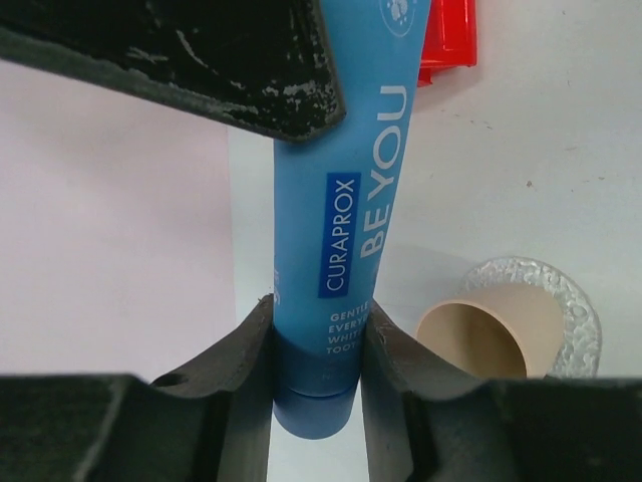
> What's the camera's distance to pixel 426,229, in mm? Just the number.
378
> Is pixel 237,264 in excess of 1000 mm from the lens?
no
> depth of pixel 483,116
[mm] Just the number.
324
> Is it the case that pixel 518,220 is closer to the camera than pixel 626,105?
no
